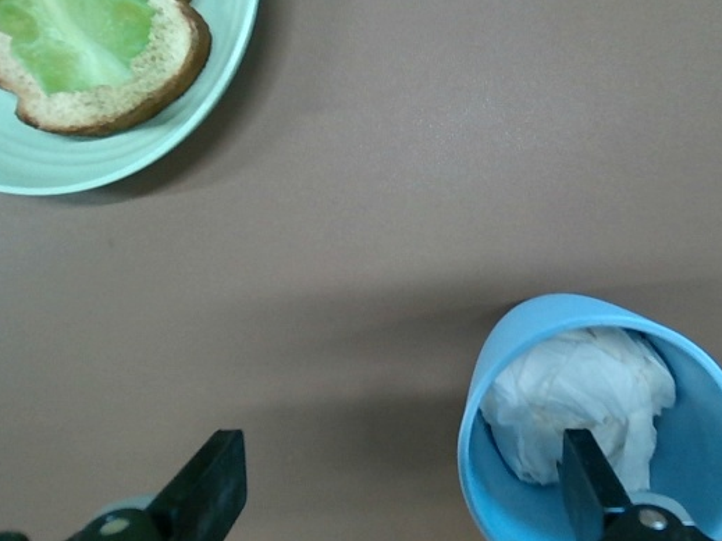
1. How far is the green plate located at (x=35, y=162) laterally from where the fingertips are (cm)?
left 17.4 cm
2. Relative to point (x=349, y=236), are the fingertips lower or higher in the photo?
lower
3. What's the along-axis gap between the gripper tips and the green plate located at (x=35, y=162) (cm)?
8.7 cm
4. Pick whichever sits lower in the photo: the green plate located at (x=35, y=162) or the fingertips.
the fingertips
